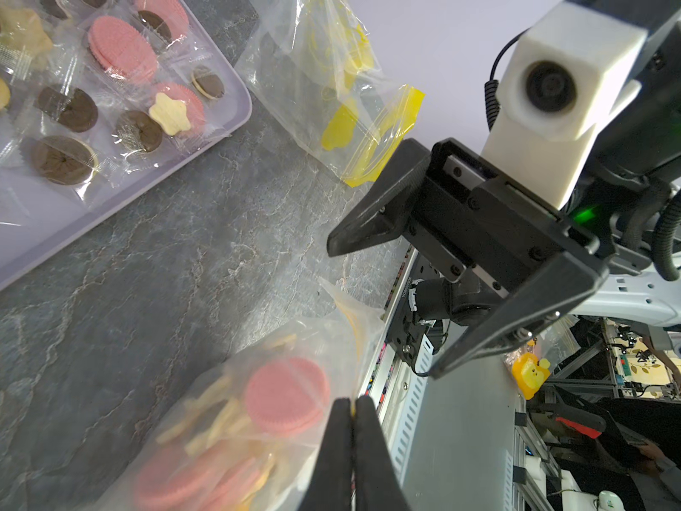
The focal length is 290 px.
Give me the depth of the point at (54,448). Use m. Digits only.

0.179

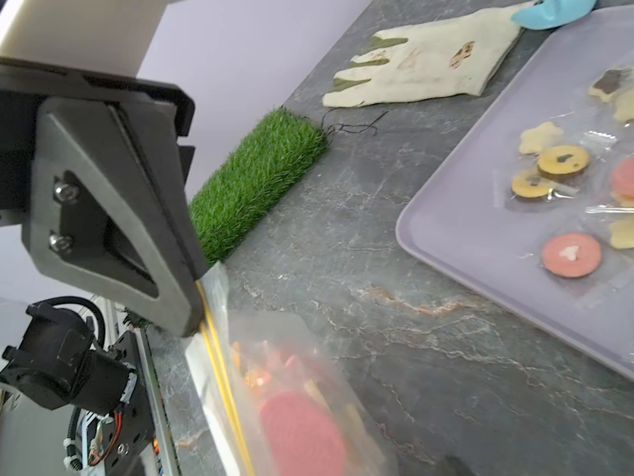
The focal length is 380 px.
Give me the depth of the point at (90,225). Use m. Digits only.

0.117

